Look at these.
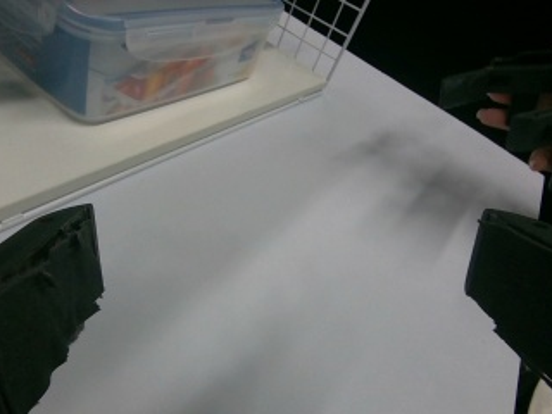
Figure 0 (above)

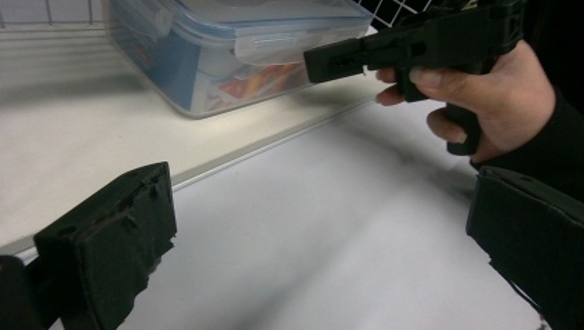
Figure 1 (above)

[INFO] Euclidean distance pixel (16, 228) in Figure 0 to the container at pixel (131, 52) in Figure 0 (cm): 11.1
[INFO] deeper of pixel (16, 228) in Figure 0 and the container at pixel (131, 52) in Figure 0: container at pixel (131, 52) in Figure 0
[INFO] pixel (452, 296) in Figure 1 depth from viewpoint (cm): 19.3
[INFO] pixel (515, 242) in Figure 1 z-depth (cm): 7.2
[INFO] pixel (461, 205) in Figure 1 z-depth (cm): 26.7
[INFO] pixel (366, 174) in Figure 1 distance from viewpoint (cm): 24.8
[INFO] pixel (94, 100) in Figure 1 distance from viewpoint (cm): 17.9
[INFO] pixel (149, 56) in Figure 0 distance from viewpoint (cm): 21.5
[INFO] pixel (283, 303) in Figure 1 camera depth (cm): 15.2
